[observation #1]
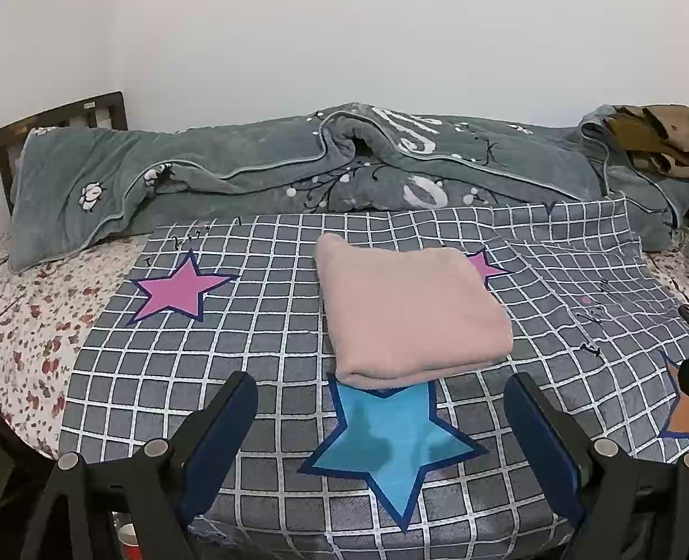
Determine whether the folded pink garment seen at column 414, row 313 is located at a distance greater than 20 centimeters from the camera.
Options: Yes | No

Yes

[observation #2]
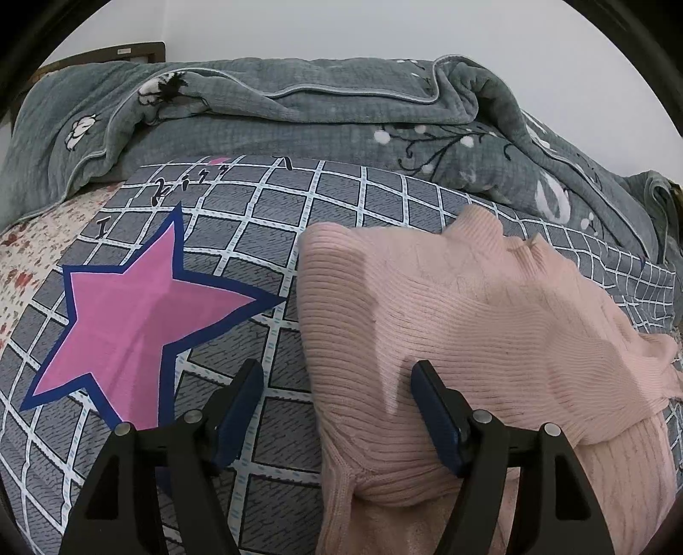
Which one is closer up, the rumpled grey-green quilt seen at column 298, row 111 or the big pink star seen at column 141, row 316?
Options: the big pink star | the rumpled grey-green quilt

the big pink star

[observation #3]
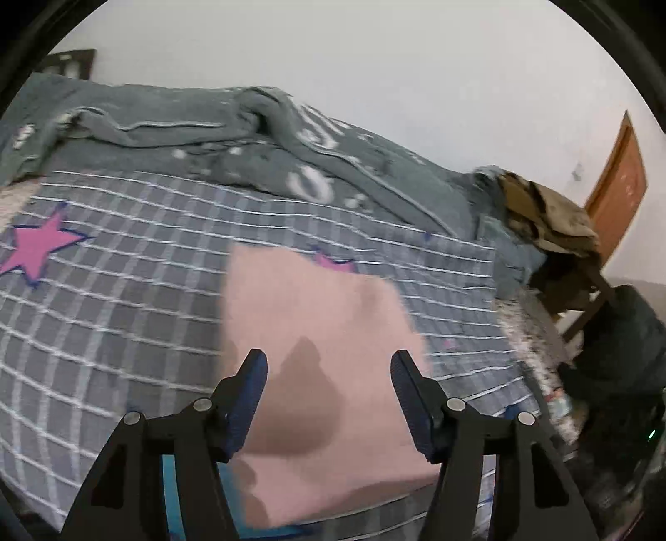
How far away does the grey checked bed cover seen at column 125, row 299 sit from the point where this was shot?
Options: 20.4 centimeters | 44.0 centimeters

20.4 centimeters

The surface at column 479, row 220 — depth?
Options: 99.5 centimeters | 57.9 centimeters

57.9 centimeters

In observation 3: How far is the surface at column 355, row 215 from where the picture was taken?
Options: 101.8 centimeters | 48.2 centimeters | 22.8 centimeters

48.2 centimeters

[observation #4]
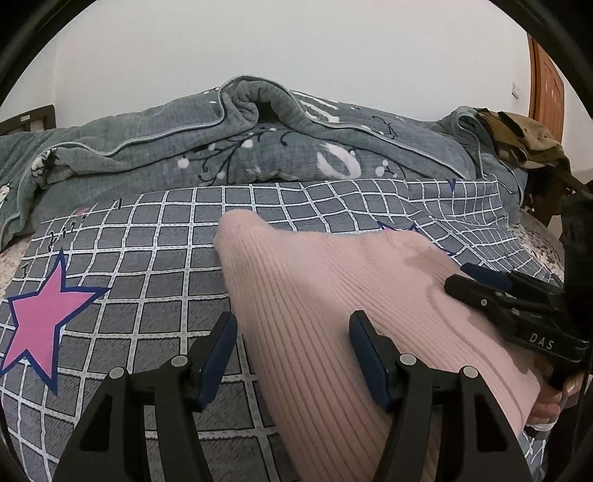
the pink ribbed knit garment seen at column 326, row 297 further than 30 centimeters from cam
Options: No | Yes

No

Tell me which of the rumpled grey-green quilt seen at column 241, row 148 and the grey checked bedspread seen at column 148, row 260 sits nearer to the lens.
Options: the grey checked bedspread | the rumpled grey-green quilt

the grey checked bedspread

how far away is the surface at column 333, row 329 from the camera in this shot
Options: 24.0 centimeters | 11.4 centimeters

11.4 centimeters

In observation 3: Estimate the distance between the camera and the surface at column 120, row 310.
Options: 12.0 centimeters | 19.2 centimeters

19.2 centimeters

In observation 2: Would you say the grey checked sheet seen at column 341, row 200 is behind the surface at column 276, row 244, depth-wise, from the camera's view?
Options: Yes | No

Yes

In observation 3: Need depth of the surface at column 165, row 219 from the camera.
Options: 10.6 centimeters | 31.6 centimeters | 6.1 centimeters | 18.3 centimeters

31.6 centimeters

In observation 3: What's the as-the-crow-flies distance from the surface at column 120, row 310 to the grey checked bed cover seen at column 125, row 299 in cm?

1.5 centimeters

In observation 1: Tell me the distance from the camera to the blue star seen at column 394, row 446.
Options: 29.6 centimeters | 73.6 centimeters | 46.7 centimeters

29.6 centimeters

